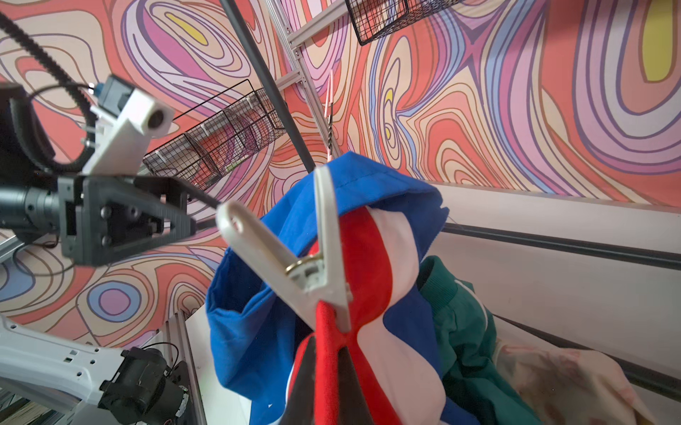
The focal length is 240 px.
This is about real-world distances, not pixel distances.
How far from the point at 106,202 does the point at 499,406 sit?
1.103 ft

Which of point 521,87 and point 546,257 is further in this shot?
point 521,87

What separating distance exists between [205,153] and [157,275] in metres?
0.354

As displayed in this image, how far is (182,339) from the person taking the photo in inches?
24.74

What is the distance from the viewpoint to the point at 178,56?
0.619 meters

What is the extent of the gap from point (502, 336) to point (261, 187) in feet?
2.408

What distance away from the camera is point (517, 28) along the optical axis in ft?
1.327

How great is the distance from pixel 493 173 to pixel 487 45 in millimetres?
261

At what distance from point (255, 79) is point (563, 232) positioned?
827 millimetres

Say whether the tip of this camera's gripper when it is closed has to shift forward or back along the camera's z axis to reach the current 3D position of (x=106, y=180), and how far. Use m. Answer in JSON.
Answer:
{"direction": "forward", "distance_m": 0.094}

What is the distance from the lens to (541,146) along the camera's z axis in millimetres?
473

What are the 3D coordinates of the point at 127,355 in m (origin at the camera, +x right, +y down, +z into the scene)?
(-0.354, 0.235, 0.419)

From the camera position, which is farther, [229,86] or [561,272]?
[229,86]

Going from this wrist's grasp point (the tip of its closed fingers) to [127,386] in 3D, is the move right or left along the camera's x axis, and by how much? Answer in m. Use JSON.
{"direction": "left", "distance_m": 0.334}

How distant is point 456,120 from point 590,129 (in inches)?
8.85

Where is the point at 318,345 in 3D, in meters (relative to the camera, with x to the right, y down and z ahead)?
(-0.003, 0.036, 0.069)

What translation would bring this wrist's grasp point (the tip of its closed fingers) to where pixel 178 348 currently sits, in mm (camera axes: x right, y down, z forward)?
(-384, 274, 511)

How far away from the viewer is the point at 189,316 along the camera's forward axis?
75.5cm

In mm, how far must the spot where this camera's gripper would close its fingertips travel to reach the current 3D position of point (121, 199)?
201

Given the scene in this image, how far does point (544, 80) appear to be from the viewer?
16.44 inches

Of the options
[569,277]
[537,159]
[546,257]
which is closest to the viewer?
[569,277]

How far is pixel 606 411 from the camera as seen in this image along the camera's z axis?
161 mm

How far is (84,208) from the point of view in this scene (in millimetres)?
187

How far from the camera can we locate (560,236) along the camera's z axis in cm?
40.9

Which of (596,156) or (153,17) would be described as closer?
(596,156)

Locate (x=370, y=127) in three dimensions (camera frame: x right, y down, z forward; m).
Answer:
(0.135, -0.257, 0.771)

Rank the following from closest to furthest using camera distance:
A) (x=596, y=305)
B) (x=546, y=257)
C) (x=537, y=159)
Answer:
(x=596, y=305), (x=546, y=257), (x=537, y=159)
